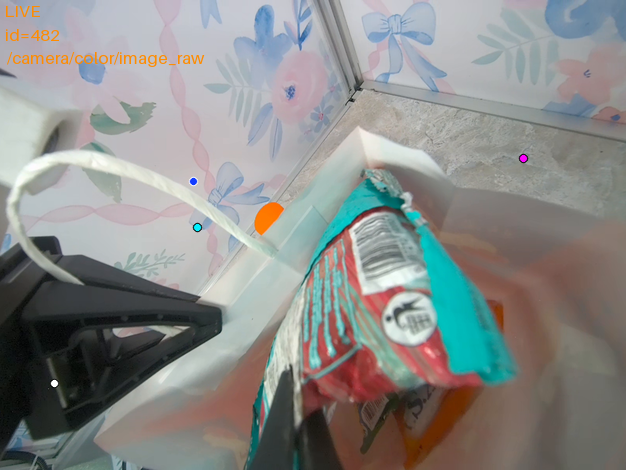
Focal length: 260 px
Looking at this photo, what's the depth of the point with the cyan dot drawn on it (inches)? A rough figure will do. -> 21 inches
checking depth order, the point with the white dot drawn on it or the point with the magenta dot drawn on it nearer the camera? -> the point with the white dot drawn on it
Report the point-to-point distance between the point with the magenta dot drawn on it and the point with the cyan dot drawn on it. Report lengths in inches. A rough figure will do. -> 21 inches
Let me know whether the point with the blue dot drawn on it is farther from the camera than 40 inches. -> no
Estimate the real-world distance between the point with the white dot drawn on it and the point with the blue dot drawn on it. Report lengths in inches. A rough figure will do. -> 16 inches
